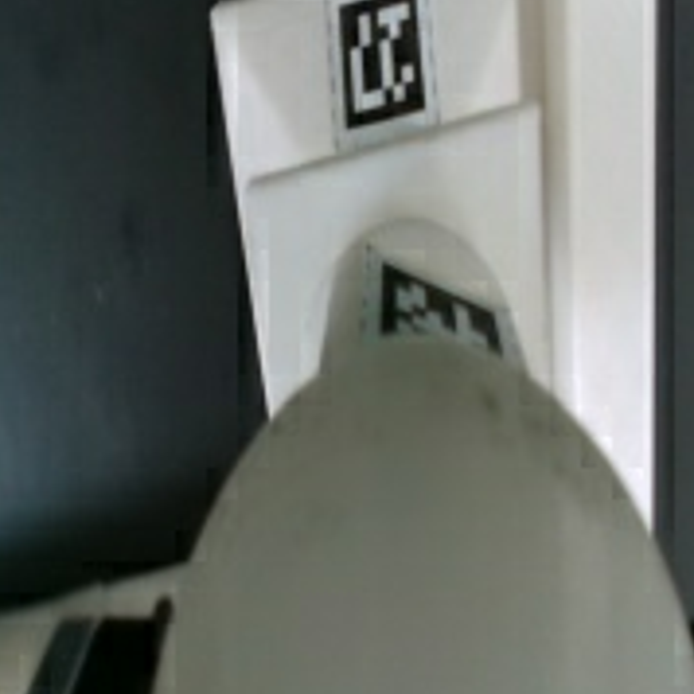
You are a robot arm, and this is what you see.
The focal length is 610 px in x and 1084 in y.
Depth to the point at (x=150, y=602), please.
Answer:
About 20.5 cm.
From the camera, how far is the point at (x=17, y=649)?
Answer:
About 20.5 cm.
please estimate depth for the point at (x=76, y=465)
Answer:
About 20.6 cm.
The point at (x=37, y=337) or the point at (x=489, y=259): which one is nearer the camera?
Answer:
The point at (x=489, y=259).
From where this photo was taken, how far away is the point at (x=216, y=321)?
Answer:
About 19.4 cm.
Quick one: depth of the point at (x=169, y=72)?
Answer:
About 17.8 cm.
